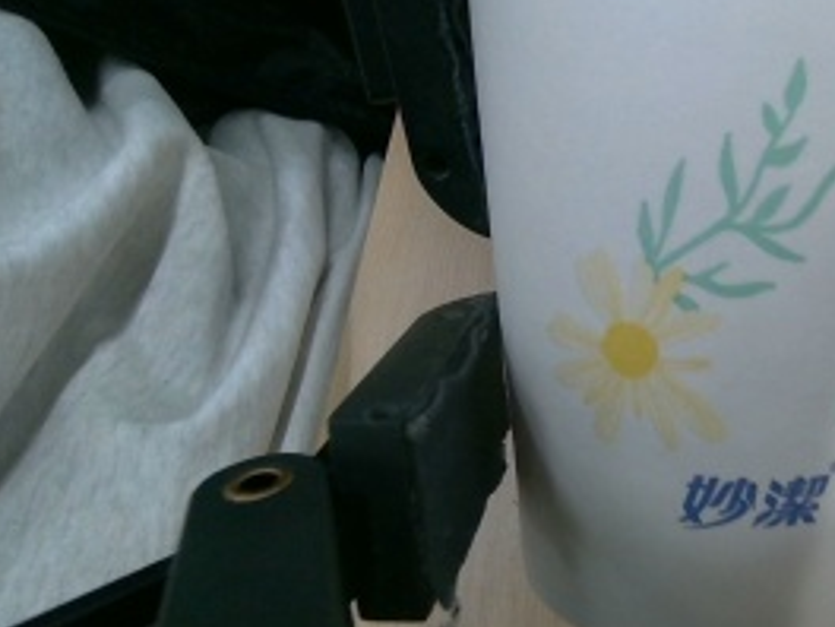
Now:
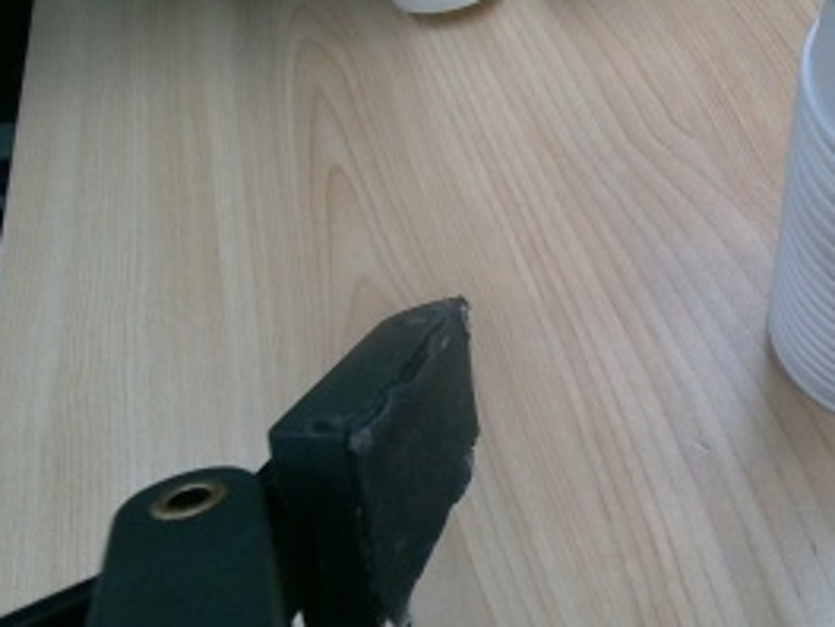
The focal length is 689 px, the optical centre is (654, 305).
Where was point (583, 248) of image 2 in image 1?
out of view
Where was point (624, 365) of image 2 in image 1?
out of view
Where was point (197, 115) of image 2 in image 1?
hidden
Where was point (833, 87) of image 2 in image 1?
out of view
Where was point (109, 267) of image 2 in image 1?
hidden
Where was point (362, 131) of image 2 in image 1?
hidden
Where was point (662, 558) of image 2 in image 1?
out of view
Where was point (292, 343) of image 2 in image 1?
hidden
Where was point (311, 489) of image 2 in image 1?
on the gripper
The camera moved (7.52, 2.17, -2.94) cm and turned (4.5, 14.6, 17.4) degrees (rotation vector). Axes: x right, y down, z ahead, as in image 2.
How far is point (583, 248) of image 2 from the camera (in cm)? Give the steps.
Match in image 1: out of view, so can't triangulate
Estimated depth ≈ 23.4 cm
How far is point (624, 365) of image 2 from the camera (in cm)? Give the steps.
Match in image 1: out of view, so can't triangulate
Estimated depth ≈ 21.0 cm
